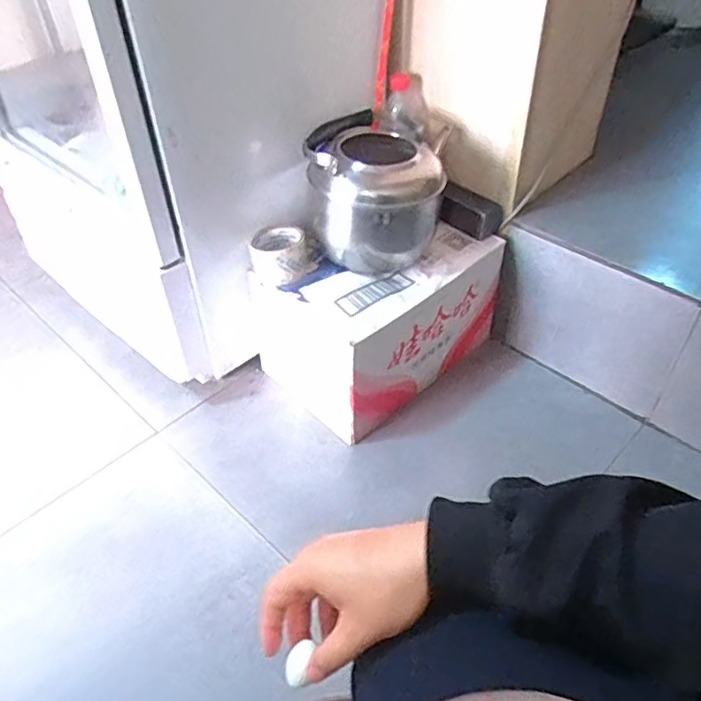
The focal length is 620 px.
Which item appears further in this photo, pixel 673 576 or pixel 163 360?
pixel 163 360

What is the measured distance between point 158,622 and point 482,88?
3.292ft

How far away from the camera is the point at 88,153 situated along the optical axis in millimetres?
1053

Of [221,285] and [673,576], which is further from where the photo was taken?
[221,285]

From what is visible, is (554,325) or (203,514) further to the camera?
(554,325)

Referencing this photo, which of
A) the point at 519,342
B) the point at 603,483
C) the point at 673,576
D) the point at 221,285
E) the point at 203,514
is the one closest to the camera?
the point at 673,576

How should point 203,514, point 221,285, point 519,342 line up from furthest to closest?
point 519,342, point 221,285, point 203,514

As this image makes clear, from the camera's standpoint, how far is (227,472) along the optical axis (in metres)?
1.040

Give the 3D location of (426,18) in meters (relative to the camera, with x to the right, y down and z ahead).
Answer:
(0.129, -0.567, 1.051)

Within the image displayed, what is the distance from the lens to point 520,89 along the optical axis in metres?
1.056

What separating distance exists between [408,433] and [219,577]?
39.9 cm

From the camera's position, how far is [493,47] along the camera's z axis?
1.022m

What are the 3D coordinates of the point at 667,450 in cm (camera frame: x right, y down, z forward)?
(55.1, 17.5, 107.0)

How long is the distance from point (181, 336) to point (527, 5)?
2.444 ft

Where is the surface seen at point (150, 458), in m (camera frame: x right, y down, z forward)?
(-0.338, 0.182, 1.043)

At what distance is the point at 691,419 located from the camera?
103.1 cm

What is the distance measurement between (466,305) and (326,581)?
823 millimetres

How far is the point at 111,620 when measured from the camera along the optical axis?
0.850 metres

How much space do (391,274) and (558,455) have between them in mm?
434

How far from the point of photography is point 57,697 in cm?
78.7

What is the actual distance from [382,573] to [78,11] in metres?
0.692

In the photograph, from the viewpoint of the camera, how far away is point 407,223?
0.981m

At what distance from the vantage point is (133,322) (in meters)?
1.094
